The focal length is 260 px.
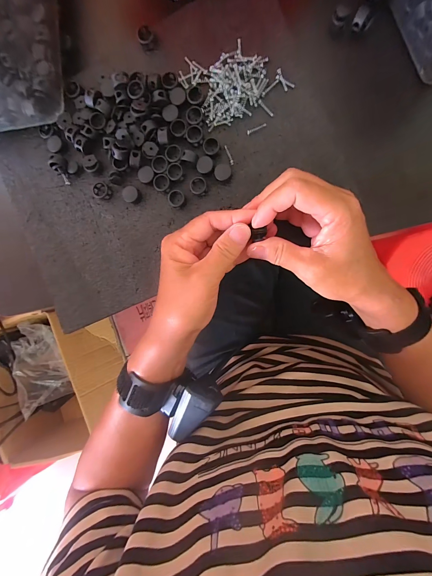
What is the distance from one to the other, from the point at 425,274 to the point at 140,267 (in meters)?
0.555

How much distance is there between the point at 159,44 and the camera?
25.9 centimetres

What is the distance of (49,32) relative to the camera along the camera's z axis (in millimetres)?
254

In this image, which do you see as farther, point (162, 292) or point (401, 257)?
point (401, 257)

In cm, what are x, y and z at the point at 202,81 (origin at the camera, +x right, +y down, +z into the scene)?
(-1.3, -20.6, 25.6)

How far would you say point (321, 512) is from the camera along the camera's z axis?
6.91 inches

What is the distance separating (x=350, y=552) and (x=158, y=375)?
17.6 centimetres

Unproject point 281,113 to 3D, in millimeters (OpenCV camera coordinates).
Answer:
(64, -171, 250)

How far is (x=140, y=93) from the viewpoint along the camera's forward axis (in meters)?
0.251

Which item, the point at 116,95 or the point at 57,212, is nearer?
the point at 116,95

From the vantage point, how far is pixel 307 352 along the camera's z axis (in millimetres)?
356

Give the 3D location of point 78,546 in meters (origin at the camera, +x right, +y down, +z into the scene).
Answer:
(-0.109, 0.206, 0.204)

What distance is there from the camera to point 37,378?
20.38 inches

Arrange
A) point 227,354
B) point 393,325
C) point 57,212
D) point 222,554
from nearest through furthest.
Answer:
1. point 222,554
2. point 393,325
3. point 57,212
4. point 227,354

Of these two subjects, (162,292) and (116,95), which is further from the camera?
(116,95)

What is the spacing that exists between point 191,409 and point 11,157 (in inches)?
13.28

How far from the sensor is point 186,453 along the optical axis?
9.68 inches

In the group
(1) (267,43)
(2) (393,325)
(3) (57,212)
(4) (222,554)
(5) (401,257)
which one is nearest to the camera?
(4) (222,554)

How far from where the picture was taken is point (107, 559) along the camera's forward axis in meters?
0.189

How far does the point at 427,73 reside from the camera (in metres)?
0.231

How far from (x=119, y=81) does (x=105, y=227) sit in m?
0.141

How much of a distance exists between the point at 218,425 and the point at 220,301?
0.616 feet

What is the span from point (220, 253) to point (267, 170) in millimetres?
116
